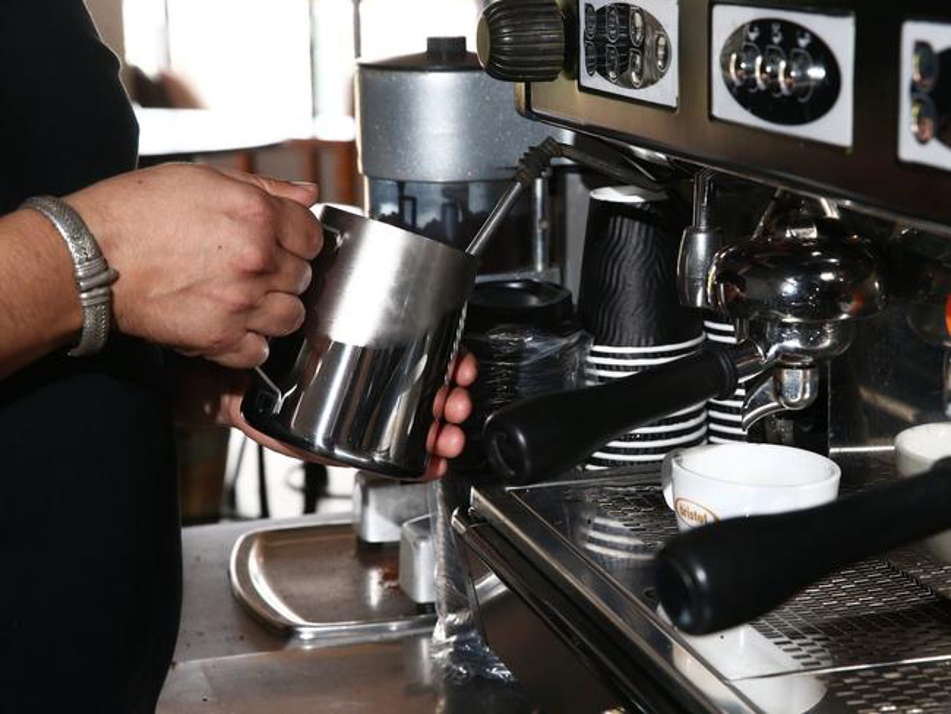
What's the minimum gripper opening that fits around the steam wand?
0.014 metres.

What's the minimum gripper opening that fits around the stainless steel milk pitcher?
0.075 metres.

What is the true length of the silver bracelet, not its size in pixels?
0.073 metres.

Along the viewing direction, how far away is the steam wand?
1.224 metres.

